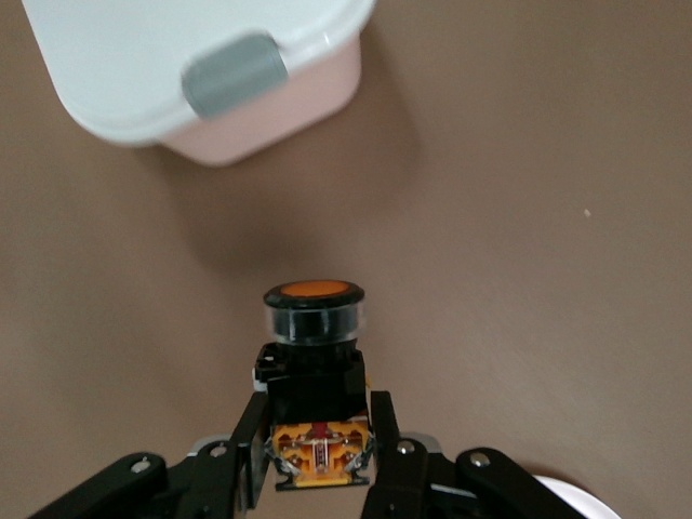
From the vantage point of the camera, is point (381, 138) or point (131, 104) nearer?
point (131, 104)

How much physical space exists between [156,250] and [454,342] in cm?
30.9

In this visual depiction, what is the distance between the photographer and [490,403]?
1.214 feet

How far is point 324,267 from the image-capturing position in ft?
1.319

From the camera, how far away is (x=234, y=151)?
39.1 centimetres

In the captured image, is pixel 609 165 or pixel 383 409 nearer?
pixel 383 409

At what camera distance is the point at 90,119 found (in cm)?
27.9

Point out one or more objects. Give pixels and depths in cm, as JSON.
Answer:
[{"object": "box", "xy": [162, 65], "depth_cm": 27.5}]

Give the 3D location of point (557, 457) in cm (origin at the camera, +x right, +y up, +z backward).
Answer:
(18.1, -17.0, -35.8)

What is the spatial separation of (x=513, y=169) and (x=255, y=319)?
0.926 ft

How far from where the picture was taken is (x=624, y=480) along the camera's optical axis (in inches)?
13.78

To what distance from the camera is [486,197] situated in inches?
15.32

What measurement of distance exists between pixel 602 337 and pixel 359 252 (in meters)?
0.228

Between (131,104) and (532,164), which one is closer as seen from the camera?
(131,104)

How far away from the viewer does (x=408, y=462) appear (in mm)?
110

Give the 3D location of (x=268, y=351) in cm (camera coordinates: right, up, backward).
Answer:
(-2.8, -3.2, -14.8)

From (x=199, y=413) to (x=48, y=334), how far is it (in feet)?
0.609

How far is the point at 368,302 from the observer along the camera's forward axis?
393 millimetres
